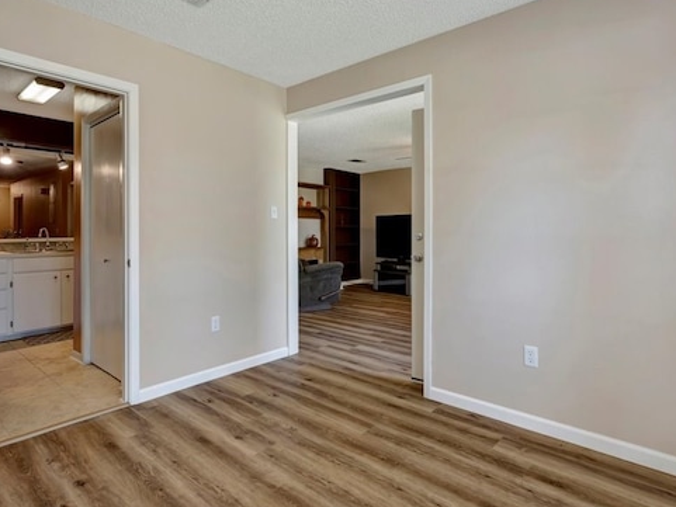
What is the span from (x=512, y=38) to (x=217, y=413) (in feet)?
9.50

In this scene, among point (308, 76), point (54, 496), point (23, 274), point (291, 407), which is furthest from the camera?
point (23, 274)

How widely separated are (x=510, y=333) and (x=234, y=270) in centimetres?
204

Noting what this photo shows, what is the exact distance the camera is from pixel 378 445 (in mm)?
2217

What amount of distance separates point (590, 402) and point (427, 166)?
162cm

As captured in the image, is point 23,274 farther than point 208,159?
Yes

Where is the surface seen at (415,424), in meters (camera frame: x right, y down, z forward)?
(0.44, 1.00, 2.47)

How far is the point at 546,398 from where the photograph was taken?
2386mm

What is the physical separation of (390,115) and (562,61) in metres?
2.71

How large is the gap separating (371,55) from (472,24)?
749 mm

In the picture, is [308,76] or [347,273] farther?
[347,273]

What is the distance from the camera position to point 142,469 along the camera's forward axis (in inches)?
76.5

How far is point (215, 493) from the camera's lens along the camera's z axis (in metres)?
1.79

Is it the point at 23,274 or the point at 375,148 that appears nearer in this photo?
the point at 23,274

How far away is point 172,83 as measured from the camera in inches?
108

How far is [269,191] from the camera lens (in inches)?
138

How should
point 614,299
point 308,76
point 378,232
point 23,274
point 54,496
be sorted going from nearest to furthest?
point 54,496, point 614,299, point 308,76, point 23,274, point 378,232

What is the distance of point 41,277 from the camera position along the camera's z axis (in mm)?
4233

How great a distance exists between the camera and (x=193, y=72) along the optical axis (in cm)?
287

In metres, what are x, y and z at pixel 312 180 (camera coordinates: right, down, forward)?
(-0.56, -1.58, 8.50)

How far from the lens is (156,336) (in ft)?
9.06

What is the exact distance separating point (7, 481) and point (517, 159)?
10.1 feet

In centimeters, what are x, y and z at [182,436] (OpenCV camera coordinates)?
(-87, 101, 226)
